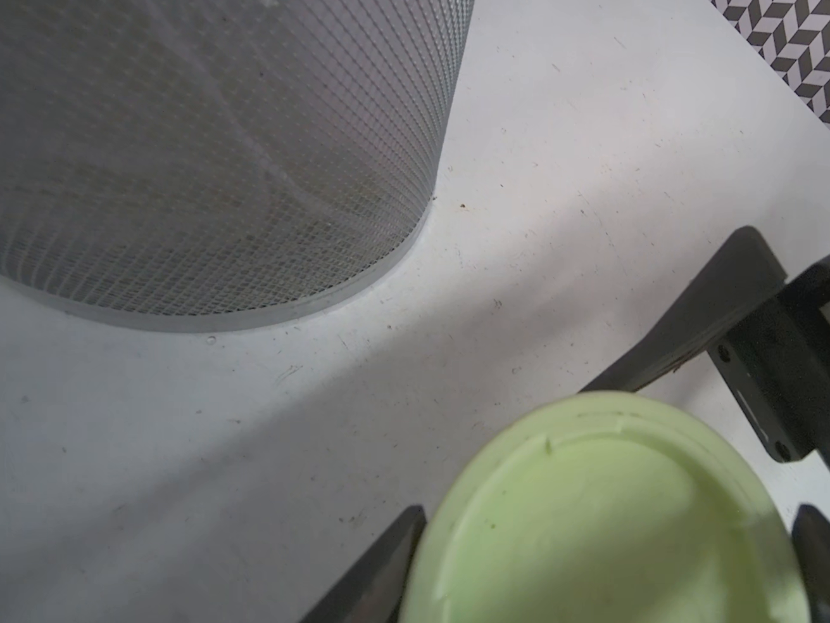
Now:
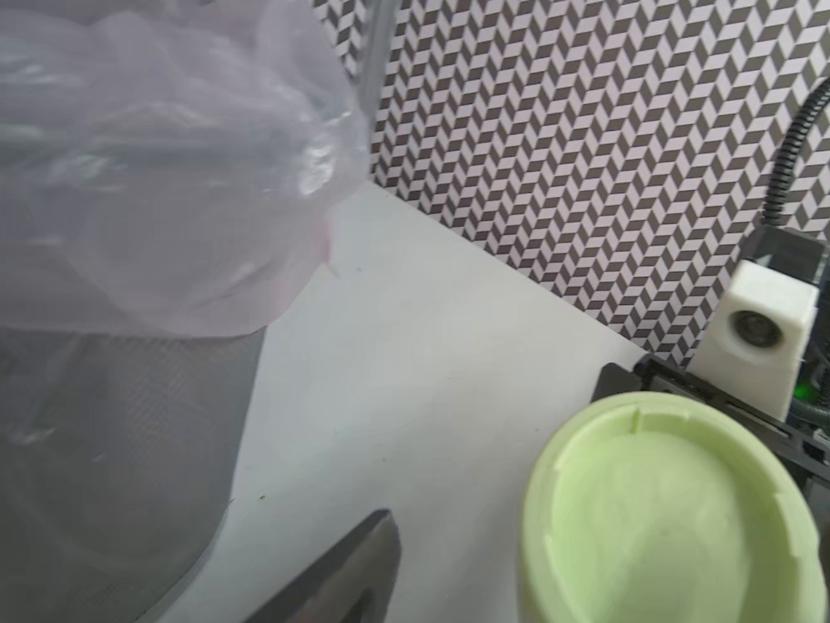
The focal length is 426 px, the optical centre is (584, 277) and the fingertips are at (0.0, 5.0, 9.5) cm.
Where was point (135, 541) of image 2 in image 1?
[336, 187]
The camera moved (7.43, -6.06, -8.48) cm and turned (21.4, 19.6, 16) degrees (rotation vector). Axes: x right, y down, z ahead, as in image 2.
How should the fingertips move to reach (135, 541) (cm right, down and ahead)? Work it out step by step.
In image 1: (336, 187)
Lens distortion: small, but non-square pixels can throw off triangulation
Depth by eye ≈ 18.8 cm
Right of the camera ≈ -20.0 cm
Down from the camera ≈ 10.9 cm
From the fingertips = (right, down, depth) − fingertips = (-20.0, 10.9, 18.8) − (0.0, 5.0, 9.5) = (-20.0, 5.9, 9.3) cm
If I closed now, would that point be between the fingertips? no
